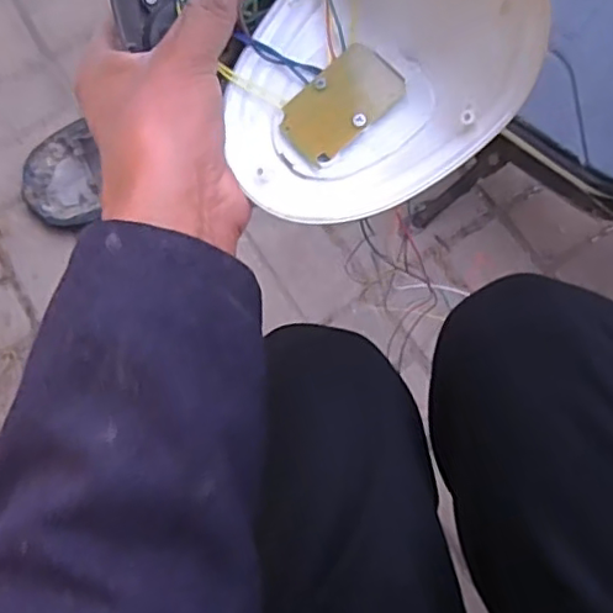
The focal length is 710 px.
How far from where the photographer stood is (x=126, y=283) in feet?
0.852

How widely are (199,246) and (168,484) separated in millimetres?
87

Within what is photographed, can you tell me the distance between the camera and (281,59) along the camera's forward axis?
1.042 feet

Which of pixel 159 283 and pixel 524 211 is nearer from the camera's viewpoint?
pixel 159 283

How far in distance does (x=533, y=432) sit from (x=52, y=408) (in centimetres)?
27.2

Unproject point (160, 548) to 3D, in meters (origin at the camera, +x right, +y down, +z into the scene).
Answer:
(-0.051, 0.084, 0.254)

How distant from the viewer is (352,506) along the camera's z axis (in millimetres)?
413

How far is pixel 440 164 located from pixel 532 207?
0.720 m

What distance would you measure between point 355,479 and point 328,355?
7.6cm

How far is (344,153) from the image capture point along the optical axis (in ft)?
1.008

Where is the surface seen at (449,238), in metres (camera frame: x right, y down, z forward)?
(0.192, -0.092, 0.948)

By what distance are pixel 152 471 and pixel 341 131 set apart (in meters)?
0.160

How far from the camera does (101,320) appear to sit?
0.846 feet

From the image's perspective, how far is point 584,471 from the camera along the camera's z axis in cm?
39.7

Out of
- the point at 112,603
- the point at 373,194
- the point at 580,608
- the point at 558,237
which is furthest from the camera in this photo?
the point at 558,237

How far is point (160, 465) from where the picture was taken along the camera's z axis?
25.3cm

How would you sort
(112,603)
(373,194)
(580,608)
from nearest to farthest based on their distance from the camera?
1. (112,603)
2. (373,194)
3. (580,608)

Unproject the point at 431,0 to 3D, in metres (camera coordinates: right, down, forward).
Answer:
(0.055, -0.135, 0.306)

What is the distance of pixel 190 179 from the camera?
0.278 metres

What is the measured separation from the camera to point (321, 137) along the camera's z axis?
30.7 centimetres

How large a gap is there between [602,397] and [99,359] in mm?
284

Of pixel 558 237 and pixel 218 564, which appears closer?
pixel 218 564
